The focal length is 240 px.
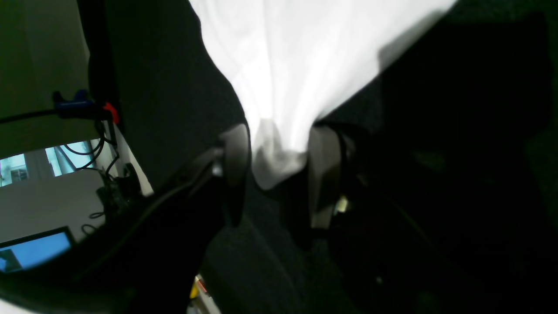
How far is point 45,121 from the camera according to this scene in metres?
0.485

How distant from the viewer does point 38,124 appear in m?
0.485

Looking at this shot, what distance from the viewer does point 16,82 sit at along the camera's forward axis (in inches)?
18.59

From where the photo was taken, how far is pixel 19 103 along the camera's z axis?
487 mm

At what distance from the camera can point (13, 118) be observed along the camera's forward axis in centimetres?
47.5

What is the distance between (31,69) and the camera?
0.477 m

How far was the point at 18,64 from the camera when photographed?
1.519 ft
